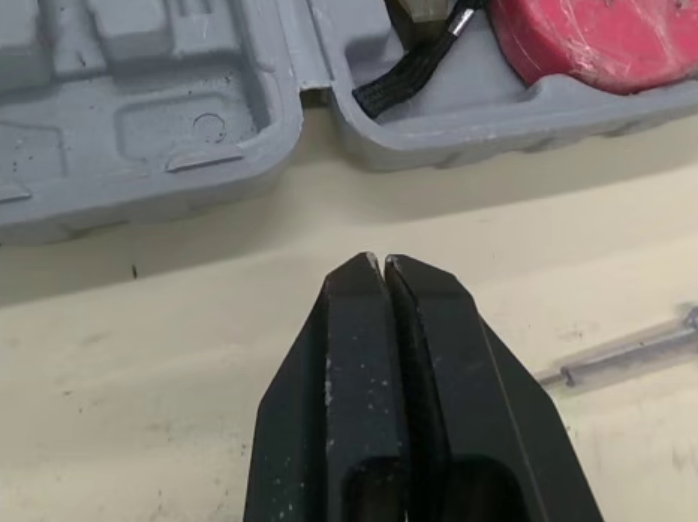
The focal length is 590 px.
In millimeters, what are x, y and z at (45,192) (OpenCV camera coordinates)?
(-62, -14, 118)

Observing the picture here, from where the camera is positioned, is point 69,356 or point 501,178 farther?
point 501,178

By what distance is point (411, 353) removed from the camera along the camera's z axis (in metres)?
0.072

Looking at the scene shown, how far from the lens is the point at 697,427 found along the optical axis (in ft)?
0.471

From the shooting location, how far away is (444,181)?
0.149 m

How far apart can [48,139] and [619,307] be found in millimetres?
143

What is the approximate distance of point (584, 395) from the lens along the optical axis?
0.142m

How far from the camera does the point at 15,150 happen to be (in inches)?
5.06

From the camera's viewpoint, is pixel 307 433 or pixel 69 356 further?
pixel 69 356

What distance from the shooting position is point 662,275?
15.2 centimetres

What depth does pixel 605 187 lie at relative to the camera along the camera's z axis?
155 mm

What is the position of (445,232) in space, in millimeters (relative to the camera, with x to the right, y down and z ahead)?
(24, -7, 147)

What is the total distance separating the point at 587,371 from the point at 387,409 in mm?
98

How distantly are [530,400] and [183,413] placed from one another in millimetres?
86

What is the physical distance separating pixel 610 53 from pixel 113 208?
122mm

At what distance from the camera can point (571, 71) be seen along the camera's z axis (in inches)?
5.56

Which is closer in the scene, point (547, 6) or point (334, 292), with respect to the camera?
point (334, 292)

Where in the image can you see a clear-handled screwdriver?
(673, 337)
